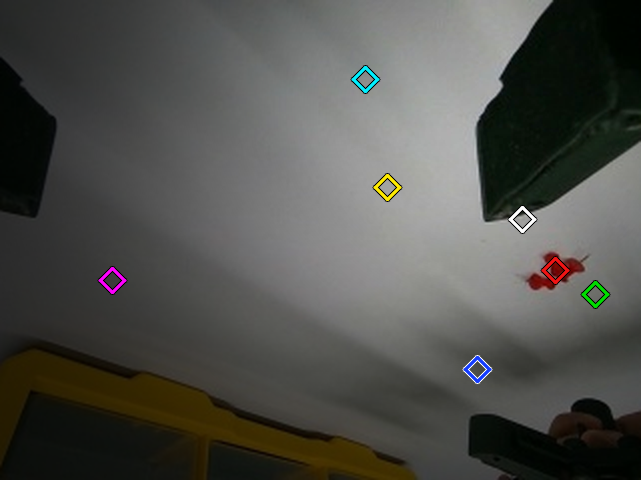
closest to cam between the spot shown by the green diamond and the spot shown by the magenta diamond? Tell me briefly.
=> I'd say the spot shown by the magenta diamond.
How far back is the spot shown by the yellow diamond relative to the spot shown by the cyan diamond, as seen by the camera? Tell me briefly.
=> Something like 1.5 inches.
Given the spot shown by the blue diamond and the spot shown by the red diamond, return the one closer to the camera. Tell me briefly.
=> The spot shown by the red diamond.
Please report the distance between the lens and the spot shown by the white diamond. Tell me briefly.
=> 8.7 inches or so.
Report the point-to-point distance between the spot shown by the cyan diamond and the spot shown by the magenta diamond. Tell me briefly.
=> Somewhere around 6.2 inches.
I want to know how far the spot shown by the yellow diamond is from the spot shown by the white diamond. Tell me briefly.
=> Straight line: 3.0 inches.
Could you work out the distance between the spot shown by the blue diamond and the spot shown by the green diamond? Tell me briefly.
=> That's roughly 3.9 inches.
